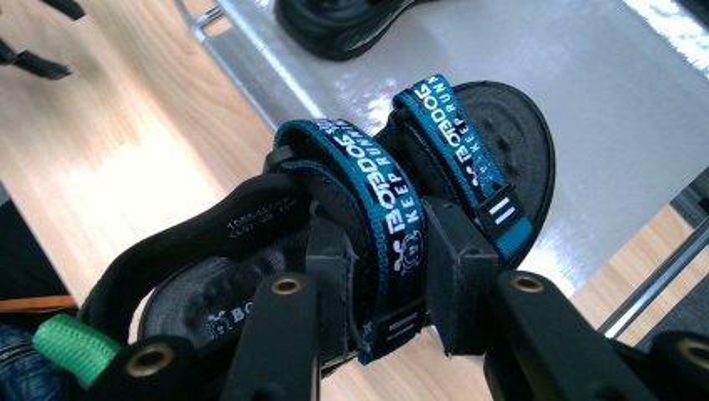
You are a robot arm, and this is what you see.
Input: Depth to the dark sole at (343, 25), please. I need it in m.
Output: 0.219 meters
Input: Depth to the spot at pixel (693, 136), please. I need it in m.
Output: 0.242 meters
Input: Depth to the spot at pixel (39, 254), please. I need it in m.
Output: 0.457 meters
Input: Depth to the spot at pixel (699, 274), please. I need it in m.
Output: 0.416 meters
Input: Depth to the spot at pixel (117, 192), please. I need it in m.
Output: 0.404 meters
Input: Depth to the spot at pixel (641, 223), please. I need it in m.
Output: 0.225 meters
